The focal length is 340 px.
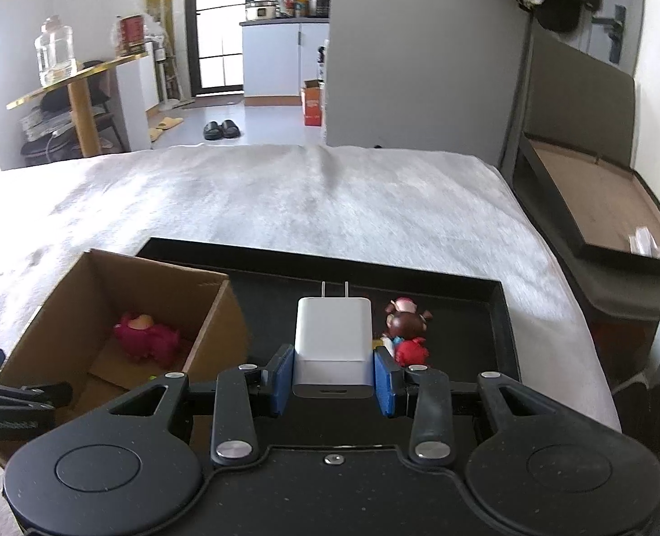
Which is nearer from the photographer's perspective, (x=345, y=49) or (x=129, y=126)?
(x=345, y=49)

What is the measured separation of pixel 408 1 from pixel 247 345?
1.525 meters

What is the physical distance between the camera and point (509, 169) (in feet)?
4.828

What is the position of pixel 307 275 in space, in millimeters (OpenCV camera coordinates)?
(-24, 8, 363)

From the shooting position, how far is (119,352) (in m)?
0.270

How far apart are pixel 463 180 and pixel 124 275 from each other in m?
0.545

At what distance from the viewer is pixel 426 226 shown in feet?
1.520

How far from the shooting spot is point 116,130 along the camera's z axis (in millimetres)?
1454

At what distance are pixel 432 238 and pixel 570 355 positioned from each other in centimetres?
23.8

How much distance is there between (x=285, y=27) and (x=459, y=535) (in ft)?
9.290

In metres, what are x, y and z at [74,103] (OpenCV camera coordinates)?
(-0.874, -0.564, 0.802)

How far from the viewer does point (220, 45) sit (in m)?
2.573

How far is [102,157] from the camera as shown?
2.278 feet

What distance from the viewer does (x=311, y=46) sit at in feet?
7.228

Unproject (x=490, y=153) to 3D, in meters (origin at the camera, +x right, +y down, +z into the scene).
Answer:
(0.835, -0.600, 1.543)

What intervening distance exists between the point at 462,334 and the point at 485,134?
152.2 centimetres

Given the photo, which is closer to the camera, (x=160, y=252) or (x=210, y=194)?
(x=160, y=252)

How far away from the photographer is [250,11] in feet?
6.750

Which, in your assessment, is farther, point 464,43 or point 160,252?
point 464,43

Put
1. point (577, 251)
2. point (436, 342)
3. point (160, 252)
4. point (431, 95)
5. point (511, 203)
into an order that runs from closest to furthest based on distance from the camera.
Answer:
point (436, 342) < point (160, 252) < point (577, 251) < point (511, 203) < point (431, 95)

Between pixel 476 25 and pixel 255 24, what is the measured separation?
5.821 feet

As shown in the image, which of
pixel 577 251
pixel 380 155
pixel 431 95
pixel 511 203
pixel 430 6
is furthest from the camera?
pixel 431 95

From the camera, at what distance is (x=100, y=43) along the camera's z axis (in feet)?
3.720
